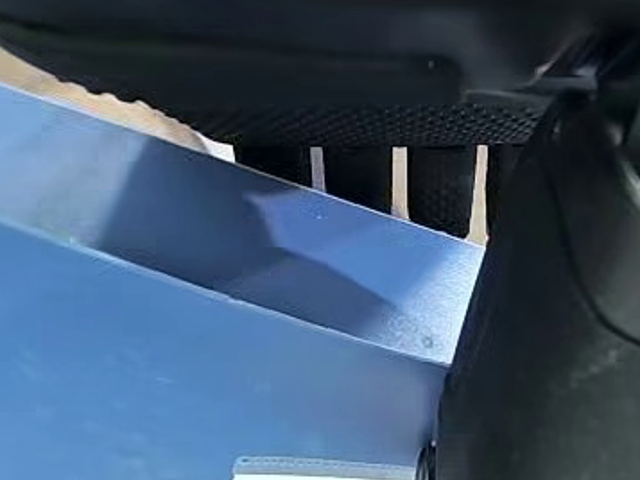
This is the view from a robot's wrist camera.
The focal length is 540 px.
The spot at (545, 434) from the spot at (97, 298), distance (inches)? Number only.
2.7
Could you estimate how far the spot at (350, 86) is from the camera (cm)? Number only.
6.1
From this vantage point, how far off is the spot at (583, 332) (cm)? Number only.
5.7
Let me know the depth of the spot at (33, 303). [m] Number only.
0.093
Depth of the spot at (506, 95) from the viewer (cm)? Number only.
7.2
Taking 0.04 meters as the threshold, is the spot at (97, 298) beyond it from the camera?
yep
